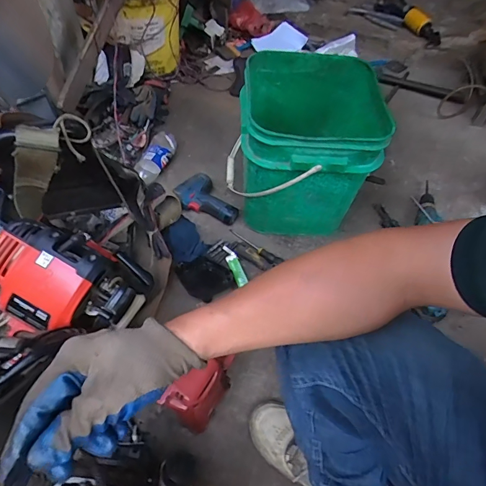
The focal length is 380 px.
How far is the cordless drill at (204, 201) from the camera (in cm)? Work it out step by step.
Endpoints: (188, 178), (230, 225)
Physical size ≈ 17.1 cm
Apparent size = √((230 − 188)² + (225 − 178)²) = 63 px
Depth = focal length × physical size ÷ apparent size = 380 × 17.1 ÷ 63 = 103.1 cm
